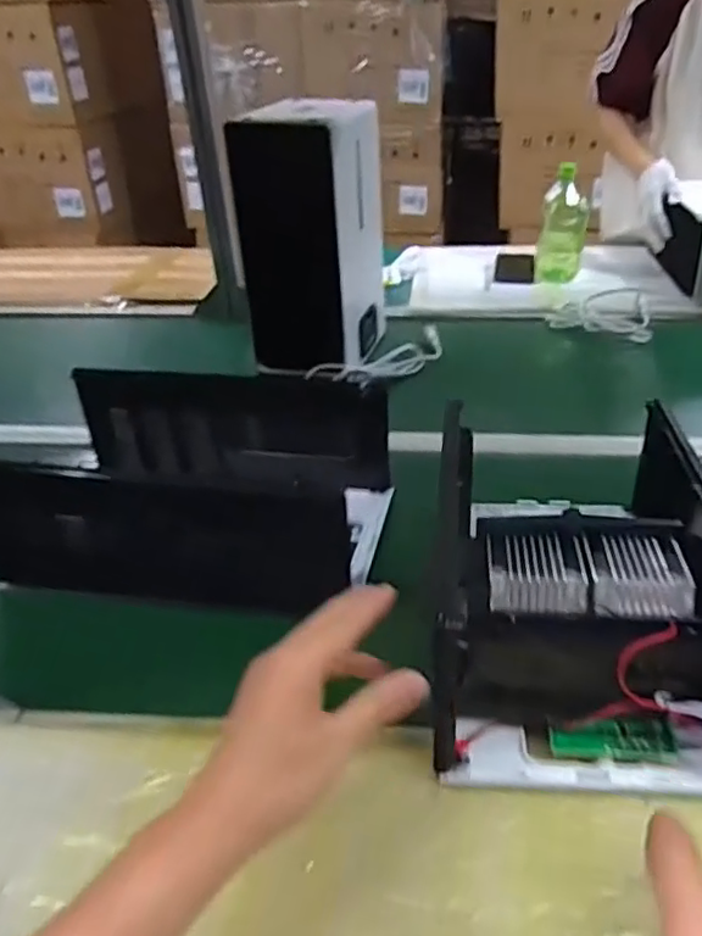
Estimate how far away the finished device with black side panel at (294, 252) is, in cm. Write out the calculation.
Edge pixels: (301, 98), (329, 365)
Real size ≈ 37.3 cm
Size in the image = √((329 − 301)² + (365 − 98)²) = 268 px
Focal length ≈ 740 px
Depth = focal length × real size / size in the image = 740 × 37.3 / 268 = 103.0 cm
